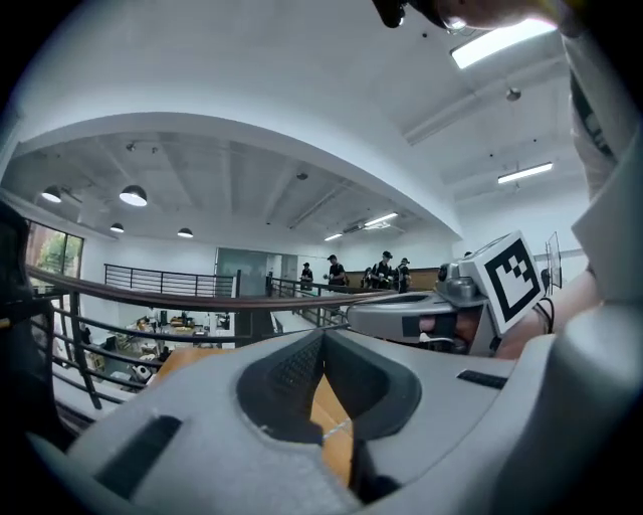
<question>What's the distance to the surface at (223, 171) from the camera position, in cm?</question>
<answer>320.8cm</answer>
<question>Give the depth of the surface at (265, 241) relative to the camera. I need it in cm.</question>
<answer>642.1cm</answer>
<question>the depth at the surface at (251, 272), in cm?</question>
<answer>672.0cm</answer>
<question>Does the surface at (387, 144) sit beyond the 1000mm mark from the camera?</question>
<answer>yes</answer>
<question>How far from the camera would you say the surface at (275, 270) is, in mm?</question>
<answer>6933mm</answer>
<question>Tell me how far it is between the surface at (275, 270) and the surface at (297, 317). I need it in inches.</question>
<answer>141.8in</answer>
